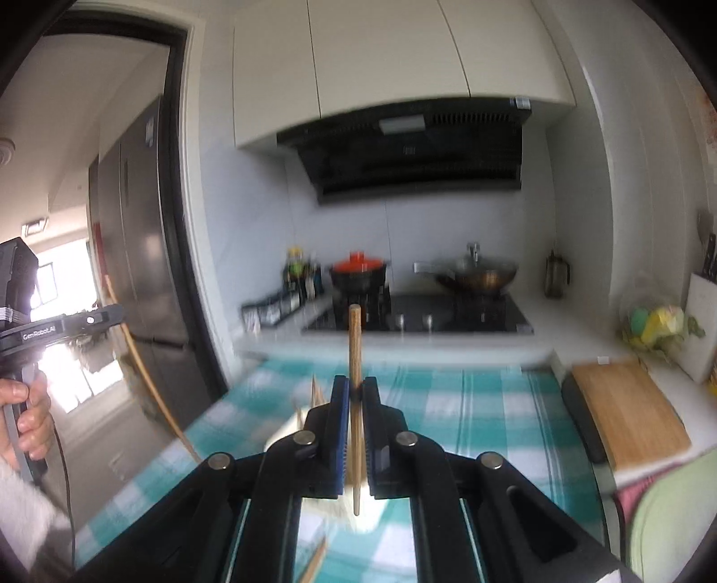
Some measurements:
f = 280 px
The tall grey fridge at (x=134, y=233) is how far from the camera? 89.6 centimeters.
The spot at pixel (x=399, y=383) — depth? 66.9 centimeters.
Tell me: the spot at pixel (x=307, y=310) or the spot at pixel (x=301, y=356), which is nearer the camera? The spot at pixel (x=301, y=356).
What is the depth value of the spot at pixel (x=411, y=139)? 86.2 centimeters.
